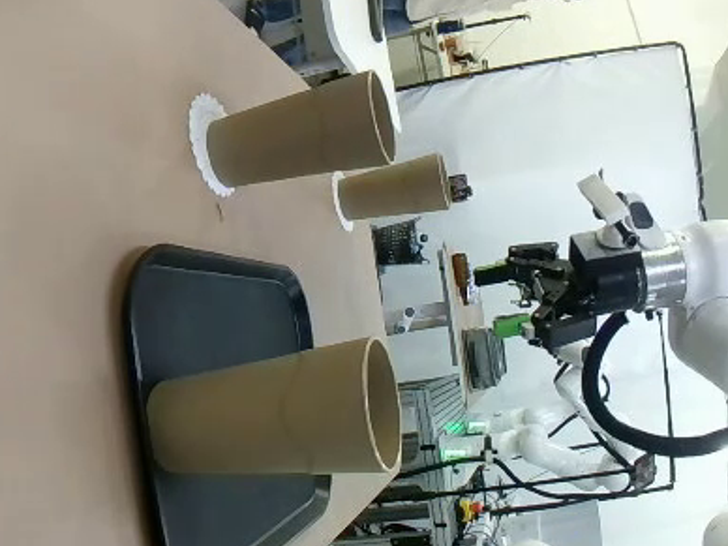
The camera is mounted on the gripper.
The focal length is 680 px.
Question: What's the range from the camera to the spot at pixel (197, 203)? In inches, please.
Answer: The spot at pixel (197, 203) appears at a camera distance of 22.4 in.

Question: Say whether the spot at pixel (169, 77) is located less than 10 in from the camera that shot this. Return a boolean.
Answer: False

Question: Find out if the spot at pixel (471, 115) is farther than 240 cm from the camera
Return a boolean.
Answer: True

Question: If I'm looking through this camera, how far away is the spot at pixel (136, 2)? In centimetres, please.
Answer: The camera sees the spot at pixel (136, 2) at a depth of 50.4 cm.

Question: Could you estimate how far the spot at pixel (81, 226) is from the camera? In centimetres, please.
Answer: From where the picture was taken, the spot at pixel (81, 226) is about 40.1 cm away.

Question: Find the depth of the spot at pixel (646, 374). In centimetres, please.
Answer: The spot at pixel (646, 374) has a depth from the camera of 331.4 cm.

